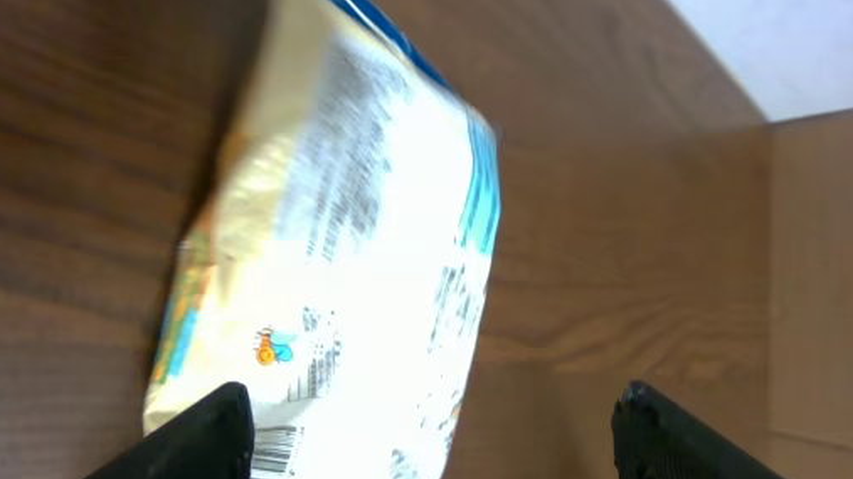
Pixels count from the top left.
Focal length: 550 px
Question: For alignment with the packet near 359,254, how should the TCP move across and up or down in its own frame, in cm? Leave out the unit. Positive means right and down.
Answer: -2.5, 2.8

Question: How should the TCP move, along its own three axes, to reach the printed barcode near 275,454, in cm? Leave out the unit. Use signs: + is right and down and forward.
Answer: -4.8, 6.9, 5.1

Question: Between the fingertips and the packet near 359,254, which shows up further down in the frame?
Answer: The fingertips

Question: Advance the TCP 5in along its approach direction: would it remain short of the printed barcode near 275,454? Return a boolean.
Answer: False

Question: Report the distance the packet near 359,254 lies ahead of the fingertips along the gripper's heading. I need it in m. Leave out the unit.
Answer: 0.105

